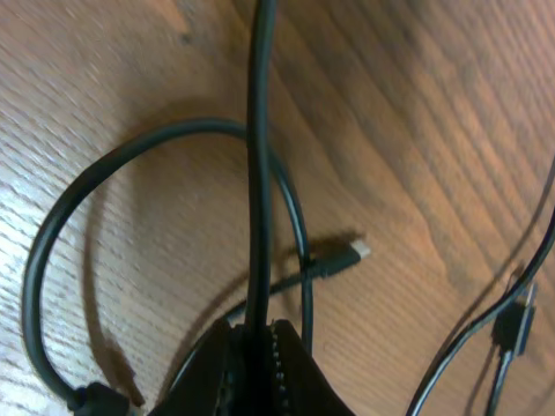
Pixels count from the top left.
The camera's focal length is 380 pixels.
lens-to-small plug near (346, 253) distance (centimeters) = 16.3
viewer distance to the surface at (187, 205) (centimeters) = 13.6
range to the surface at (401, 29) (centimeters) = 15.2
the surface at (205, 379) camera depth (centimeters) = 6.3
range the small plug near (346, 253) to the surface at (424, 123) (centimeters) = 6.6
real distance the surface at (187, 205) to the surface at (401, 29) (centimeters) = 10.9
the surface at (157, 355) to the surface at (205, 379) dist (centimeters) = 9.4
